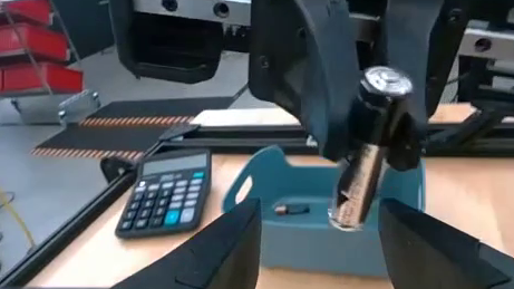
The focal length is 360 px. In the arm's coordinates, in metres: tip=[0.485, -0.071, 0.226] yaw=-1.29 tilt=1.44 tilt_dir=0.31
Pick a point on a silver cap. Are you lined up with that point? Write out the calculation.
Silver cap: at (372, 122)
Spot straight below the gripper: (328, 212)
Error right in the image ≈ 0.013 m
Error up in the image ≈ -0.014 m (measured parallel to the ground, though from here the point appears above the landing spot)
Image right, in the arm's axes = (cos(yaw), sin(yaw)) = (cos(-1.29), sin(-1.29)) = (0.277, -0.961)
Image up, in the arm's axes = (-sin(yaw), cos(yaw)) = (0.961, 0.277)
Move = error right × image right + error up × image up = 0.013 × (0.277, -0.961) + (-0.014) × (0.961, 0.277) = (-0.010, -0.016) m
Target = tip + move = (0.485, -0.071) + (-0.010, -0.016) = (0.475, -0.087) m
Distance to move = √((-0.010)² + (-0.016)²) = 0.019 m
Lined up (within 0.02 m)? 0.019 < 0.02, so yes
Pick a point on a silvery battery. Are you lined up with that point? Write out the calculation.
Silvery battery: at (361, 157)
Spot straight below the gripper: (328, 212)
Error right in the image ≈ 0.010 m
Error up in the image ≈ -0.012 m (measured parallel to the ground, though from here the point appears above the landing spot)
Image right, in the arm's axes = (cos(yaw), sin(yaw)) = (cos(-1.29), sin(-1.29)) = (0.277, -0.961)
Image up, in the arm's axes = (-sin(yaw), cos(yaw)) = (0.961, 0.277)
Move = error right × image right + error up × image up = 0.010 × (0.277, -0.961) + (-0.012) × (0.961, 0.277) = (-0.009, -0.013) m
Target = tip + move = (0.485, -0.071) + (-0.009, -0.013) = (0.476, -0.084) m
Distance to move = √((-0.009)² + (-0.013)²) = 0.016 m
Lined up (within 0.02 m)? 0.016 < 0.02, so yes
